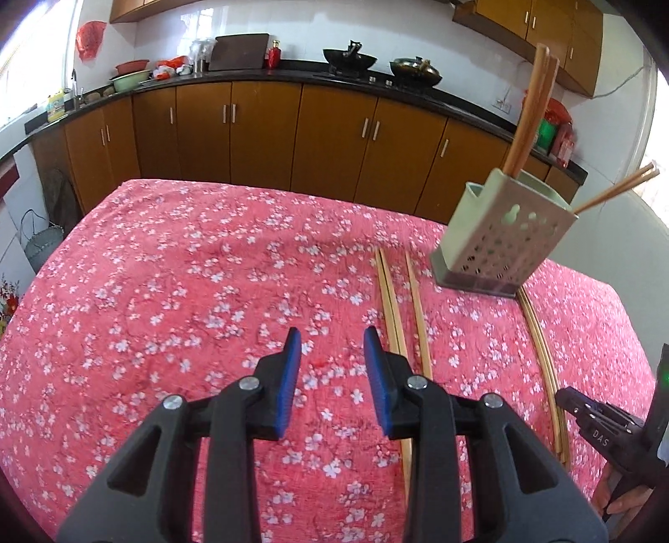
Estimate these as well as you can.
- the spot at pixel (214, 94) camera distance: 96 centimeters.
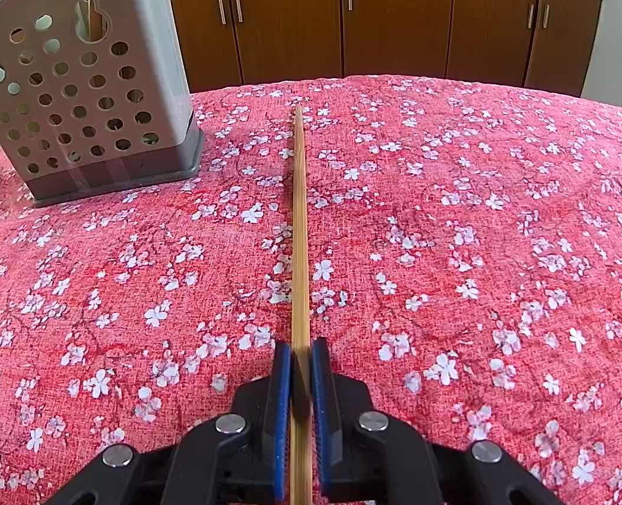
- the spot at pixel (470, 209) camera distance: 17 centimeters.
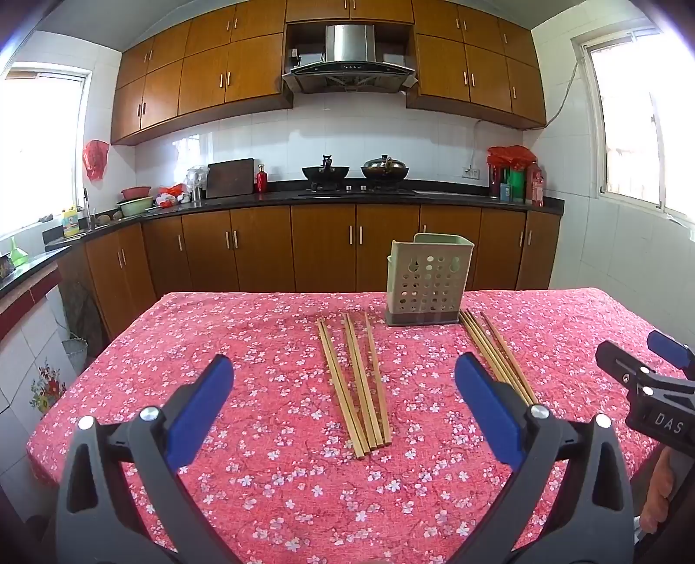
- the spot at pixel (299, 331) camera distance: 39 centimeters.
